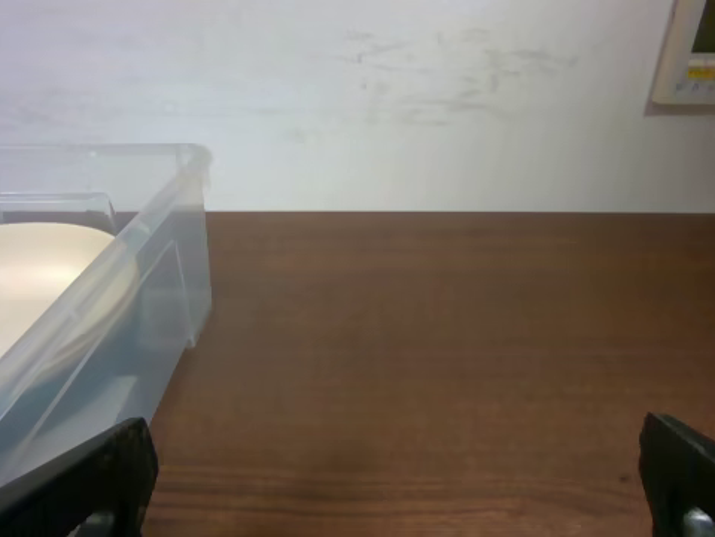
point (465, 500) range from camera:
26.6 cm
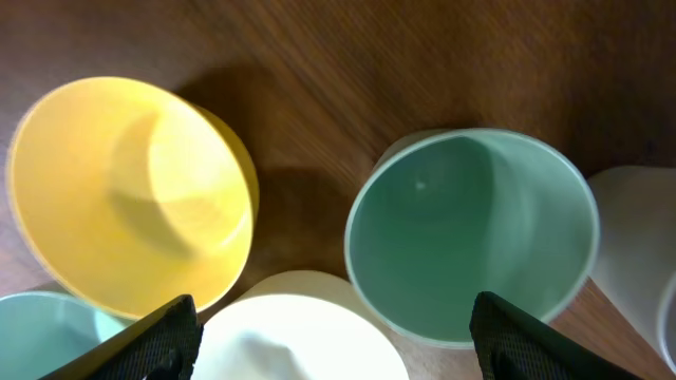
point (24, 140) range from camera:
15.8 cm
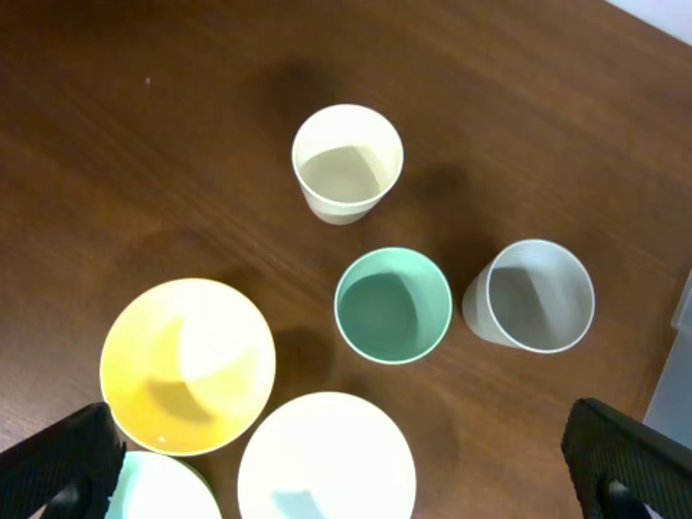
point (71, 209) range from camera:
39.0 cm
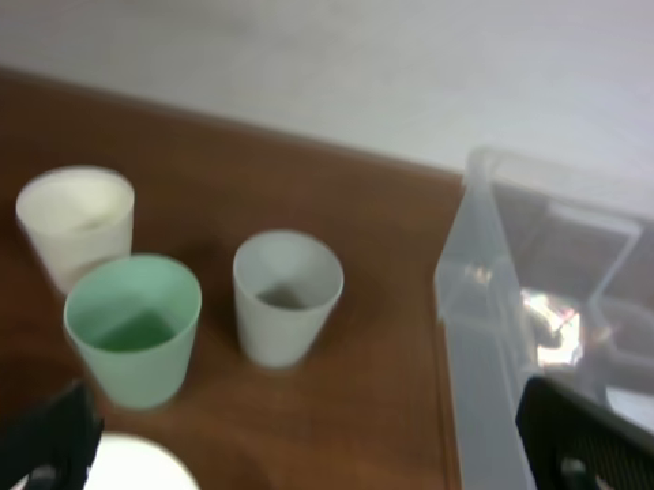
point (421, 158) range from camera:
62.9 cm
